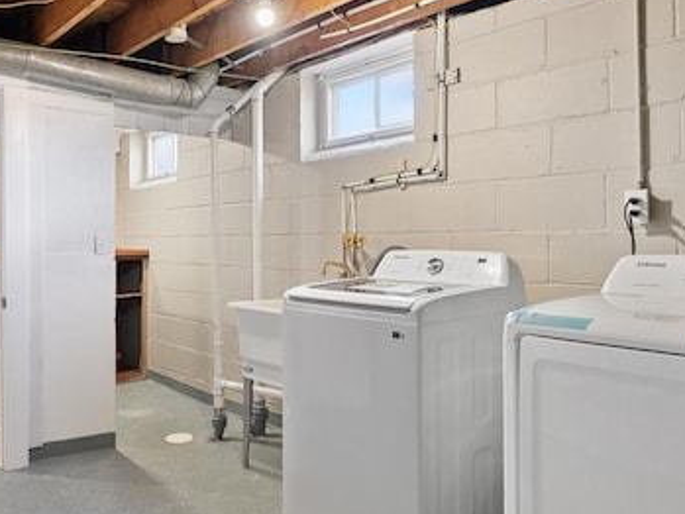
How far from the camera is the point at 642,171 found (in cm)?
221

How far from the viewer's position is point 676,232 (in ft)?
7.07

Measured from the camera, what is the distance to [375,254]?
308cm

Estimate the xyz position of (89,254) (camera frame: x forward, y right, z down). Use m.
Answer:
(3.23, -1.38, -0.02)

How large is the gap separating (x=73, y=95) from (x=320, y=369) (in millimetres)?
2064

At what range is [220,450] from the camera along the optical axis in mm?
3310

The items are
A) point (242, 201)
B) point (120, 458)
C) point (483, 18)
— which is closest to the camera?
point (483, 18)

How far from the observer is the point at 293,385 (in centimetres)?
234

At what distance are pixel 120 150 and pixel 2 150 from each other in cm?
235

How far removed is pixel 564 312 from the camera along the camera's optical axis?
1.66 m

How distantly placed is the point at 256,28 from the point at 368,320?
1598mm

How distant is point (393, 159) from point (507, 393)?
1.54 meters

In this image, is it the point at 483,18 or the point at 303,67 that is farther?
the point at 303,67

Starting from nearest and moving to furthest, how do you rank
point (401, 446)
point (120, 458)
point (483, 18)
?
1. point (401, 446)
2. point (483, 18)
3. point (120, 458)

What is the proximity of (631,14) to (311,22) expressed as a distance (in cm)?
142

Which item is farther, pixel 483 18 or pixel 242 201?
pixel 242 201

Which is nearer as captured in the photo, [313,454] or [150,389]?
[313,454]

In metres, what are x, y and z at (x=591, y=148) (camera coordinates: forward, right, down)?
(2.33, 0.90, -0.40)

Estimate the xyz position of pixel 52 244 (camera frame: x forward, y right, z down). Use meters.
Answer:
(3.09, -1.52, -0.07)

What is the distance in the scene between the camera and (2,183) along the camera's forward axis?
2.90 m

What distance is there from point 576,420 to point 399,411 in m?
0.59

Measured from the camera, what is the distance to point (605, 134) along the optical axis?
7.51ft

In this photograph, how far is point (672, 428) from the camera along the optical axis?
1417mm
